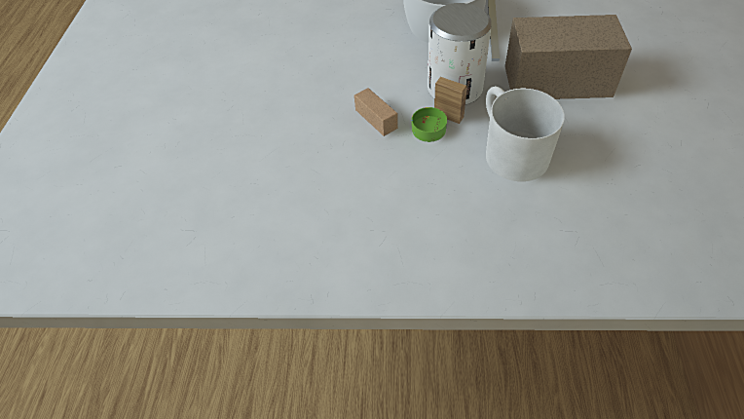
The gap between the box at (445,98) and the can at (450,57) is 0.6 cm.
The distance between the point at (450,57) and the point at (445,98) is 5.1 cm.
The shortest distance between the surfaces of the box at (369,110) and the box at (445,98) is 5.2 cm.
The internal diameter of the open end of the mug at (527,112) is 7.7 cm.
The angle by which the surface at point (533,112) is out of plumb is 1°.
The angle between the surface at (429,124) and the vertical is 90°.
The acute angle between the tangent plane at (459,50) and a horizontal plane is 90°.
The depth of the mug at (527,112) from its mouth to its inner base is 6.8 cm.
